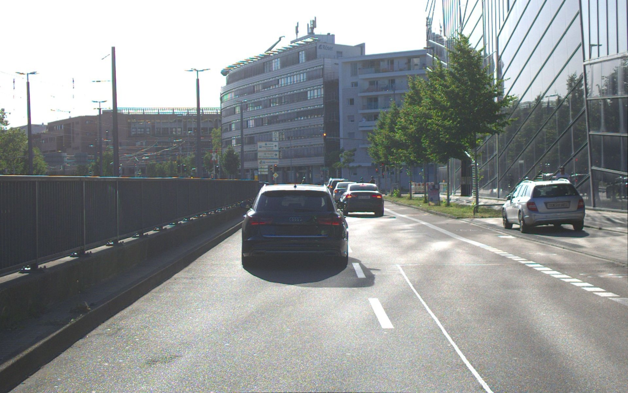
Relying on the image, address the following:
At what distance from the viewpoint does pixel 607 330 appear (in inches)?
447

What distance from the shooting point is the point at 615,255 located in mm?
21517

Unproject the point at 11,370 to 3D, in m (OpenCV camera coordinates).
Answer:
(-2.14, 1.25, 7.96)

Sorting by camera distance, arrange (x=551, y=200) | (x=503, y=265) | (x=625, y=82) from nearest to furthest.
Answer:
(x=503, y=265), (x=551, y=200), (x=625, y=82)

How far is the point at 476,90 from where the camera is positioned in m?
45.3

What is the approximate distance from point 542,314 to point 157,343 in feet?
15.1

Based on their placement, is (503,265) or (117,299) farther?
(503,265)

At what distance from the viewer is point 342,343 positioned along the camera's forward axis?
1025cm

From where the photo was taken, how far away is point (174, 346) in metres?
9.96

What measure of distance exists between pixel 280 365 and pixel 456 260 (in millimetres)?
11487

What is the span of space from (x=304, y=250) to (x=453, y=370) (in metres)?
9.30

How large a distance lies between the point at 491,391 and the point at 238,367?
2066mm

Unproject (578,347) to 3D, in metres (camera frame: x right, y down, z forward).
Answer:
(2.38, 1.38, 10.04)

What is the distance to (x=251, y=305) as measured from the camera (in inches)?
520

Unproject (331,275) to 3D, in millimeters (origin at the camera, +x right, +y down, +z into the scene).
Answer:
(302, 1273, 17380)

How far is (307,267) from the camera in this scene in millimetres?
18668

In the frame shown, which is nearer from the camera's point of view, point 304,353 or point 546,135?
point 304,353

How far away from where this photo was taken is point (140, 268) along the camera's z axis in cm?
1645

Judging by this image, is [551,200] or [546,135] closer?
[551,200]

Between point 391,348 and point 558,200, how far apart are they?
2177cm

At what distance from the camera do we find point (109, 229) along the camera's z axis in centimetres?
1553

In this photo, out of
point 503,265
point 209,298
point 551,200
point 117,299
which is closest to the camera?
point 117,299

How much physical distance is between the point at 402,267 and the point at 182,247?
15.4ft
